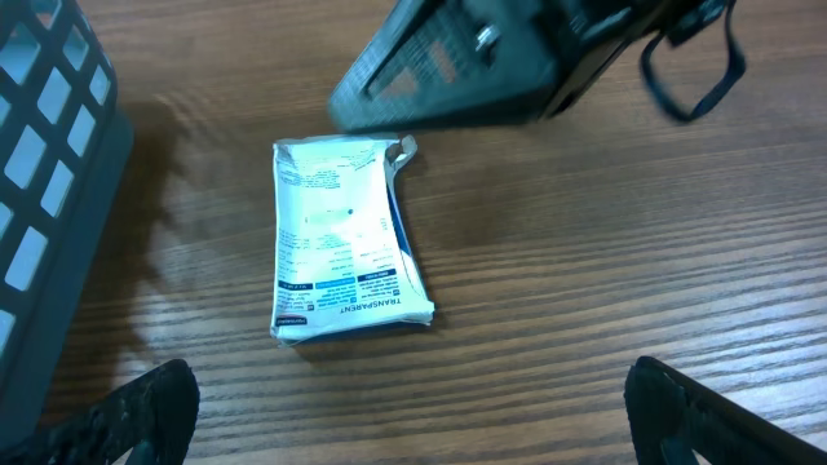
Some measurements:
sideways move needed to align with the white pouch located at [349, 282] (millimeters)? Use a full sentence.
The side offset from the fingertips to the white pouch works out to 31 mm to the left.
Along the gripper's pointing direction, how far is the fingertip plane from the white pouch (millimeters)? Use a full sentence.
The forward distance from the fingertips along the tool axis to the white pouch is 104 mm.
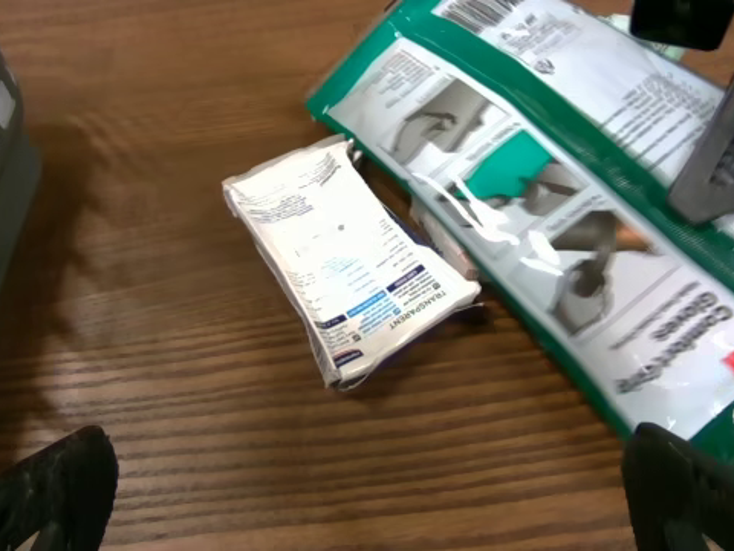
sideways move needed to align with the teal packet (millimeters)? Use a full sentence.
The side offset from the fingertips to the teal packet works out to 122 mm to the right.
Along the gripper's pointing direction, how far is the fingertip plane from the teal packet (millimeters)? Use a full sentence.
The forward distance from the fingertips along the tool axis to the teal packet is 82 mm.
